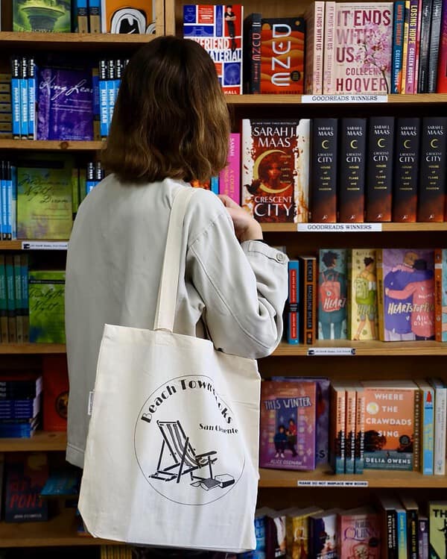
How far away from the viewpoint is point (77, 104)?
203cm

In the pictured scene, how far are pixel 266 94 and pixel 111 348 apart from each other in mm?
1208

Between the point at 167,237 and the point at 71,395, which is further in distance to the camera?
the point at 71,395

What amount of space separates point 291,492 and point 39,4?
1.87 metres

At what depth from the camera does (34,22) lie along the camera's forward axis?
6.48ft

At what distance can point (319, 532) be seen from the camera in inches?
86.3

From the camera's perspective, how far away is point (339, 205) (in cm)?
206

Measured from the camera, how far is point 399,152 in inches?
80.3

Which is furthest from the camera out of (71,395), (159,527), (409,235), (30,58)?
(409,235)

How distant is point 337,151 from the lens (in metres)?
2.04

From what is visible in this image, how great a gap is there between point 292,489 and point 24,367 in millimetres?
1079

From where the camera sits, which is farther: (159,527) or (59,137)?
(59,137)

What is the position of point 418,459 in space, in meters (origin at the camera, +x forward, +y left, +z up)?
(2.16, -0.65, -0.60)

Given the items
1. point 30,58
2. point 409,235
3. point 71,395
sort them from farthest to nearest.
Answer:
point 409,235 > point 30,58 > point 71,395

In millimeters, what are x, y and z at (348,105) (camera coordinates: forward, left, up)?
(2125, -411, 572)

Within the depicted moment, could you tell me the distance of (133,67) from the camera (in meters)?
1.23

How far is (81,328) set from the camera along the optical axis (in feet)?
4.19

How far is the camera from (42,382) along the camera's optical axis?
2178 mm

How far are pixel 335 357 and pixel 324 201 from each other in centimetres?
65

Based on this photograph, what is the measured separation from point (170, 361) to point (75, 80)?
1.25m

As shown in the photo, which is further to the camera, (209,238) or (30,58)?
(30,58)

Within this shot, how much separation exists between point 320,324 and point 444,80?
33.9 inches

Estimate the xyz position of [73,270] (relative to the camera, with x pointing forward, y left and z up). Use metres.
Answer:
(1.29, 0.30, 0.02)
